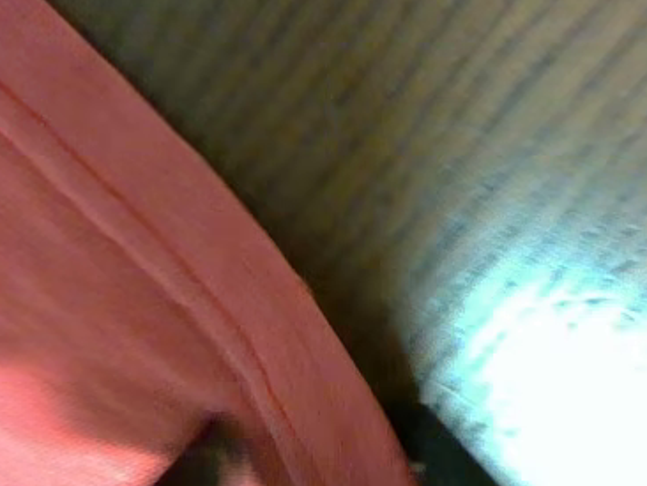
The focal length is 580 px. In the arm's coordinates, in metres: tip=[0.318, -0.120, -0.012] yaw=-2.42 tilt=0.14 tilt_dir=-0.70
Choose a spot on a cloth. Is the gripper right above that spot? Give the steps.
Cloth: pixel (34, 301)
Spot straight below the gripper: (317, 455)
Gap right in the picture ≈ -0.043 m
Gap up in the picture ≈ 0.027 m
Picture right, in the arm's axes = (cos(yaw), sin(yaw)) = (cos(-2.42), sin(-2.42)) = (-0.751, -0.661)
Picture up, in the arm's axes = (-sin(yaw), cos(yaw)) = (0.661, -0.751)
Move = gap right · picture right + gap up · picture up = -0.043 · (-0.751, -0.661) + 0.027 · (0.661, -0.751) = (0.050, 0.008) m
Goal = tip + move = (0.318, -0.120) + (0.050, 0.008) = (0.368, -0.112) m
Distance to move = √(0.050² + 0.008²) = 0.051 m
Lined up (within 0.02 m)? 0.051 ≥ 0.02, so no
